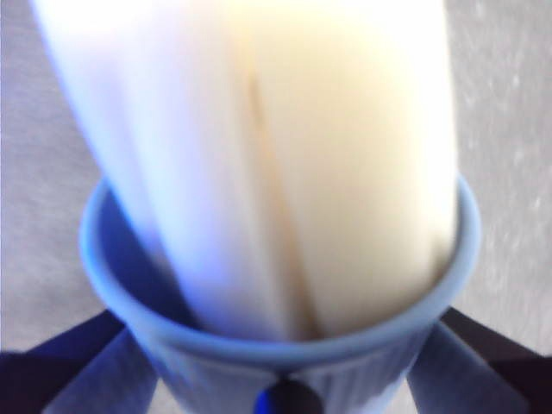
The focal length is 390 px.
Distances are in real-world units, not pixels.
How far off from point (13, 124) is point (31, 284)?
64 millimetres

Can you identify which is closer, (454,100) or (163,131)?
(163,131)

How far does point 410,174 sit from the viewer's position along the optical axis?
0.155 m

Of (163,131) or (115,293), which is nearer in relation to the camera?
(115,293)

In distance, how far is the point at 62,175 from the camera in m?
0.156

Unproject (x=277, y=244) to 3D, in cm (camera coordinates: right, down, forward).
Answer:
(-0.2, 1.2, 12.1)

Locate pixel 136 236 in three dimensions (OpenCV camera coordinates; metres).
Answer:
(-0.036, 0.008, 0.095)

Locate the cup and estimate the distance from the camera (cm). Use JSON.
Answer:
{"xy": [285, 358], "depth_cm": 5.8}

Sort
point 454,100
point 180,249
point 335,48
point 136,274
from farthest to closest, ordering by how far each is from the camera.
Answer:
point 454,100
point 335,48
point 180,249
point 136,274

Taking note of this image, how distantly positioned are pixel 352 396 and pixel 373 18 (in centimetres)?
18.6

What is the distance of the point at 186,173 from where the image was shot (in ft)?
0.373

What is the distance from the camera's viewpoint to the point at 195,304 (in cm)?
11.5

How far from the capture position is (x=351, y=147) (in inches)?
5.30

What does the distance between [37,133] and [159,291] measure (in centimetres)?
8.9

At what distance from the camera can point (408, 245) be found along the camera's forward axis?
123mm

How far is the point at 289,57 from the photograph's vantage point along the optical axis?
0.136 metres

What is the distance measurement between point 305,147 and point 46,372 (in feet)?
0.294

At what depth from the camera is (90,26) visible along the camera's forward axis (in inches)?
5.64
